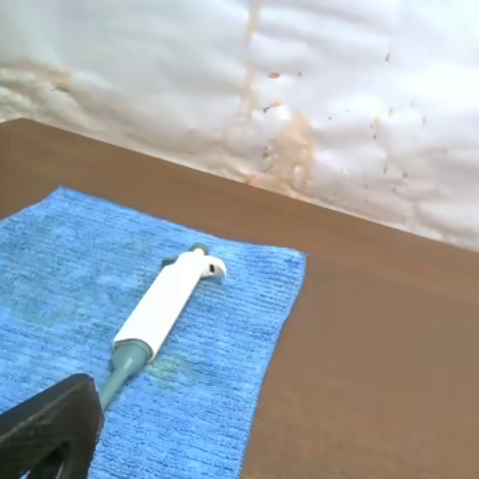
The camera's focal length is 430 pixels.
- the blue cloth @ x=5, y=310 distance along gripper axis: 17.9 centimeters
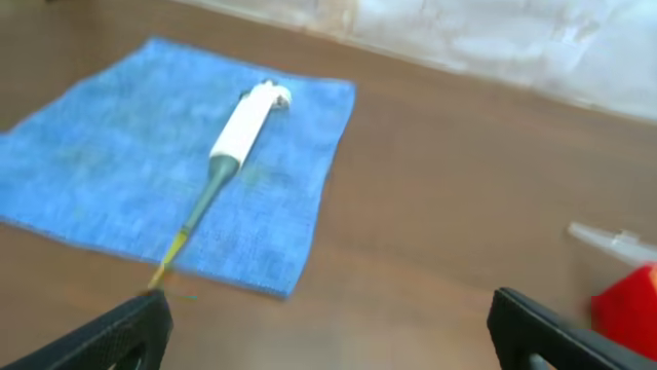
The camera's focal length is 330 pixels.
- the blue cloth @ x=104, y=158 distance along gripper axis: 19.7 centimeters
